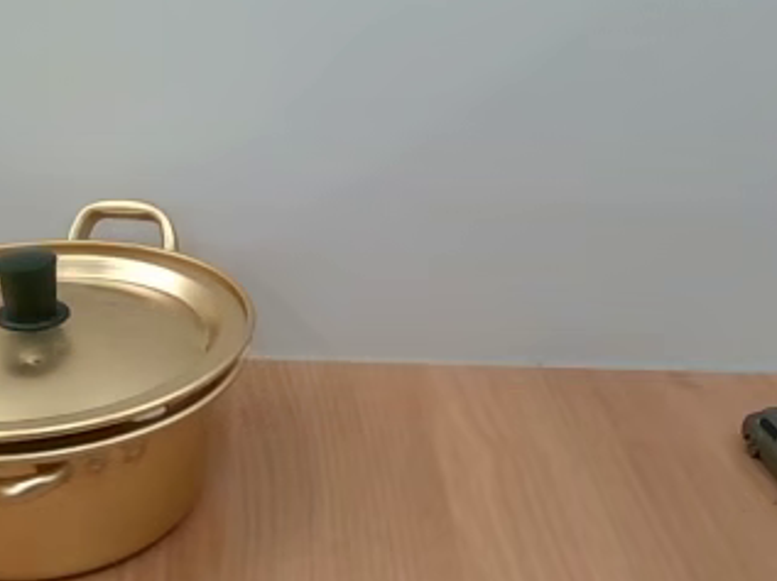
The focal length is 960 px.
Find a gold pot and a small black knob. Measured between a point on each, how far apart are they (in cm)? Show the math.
Gold pot: pixel (18, 393), depth: about 31.6 cm
Small black knob: pixel (30, 273), depth: about 34.4 cm
Difference across the image: about 4.4 cm
Depth difference = 34.4 - 31.6 = 2.8 cm
Total distance = sqrt(difference across the image^2 + depth difference^2) = sqrt(4.4^2 + 2.8^2) = 5.2 cm
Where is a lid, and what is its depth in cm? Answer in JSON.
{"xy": [13, 344], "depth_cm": 34.9}
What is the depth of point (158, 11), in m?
0.42
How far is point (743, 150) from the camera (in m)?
0.45
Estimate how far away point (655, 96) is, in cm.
43.5
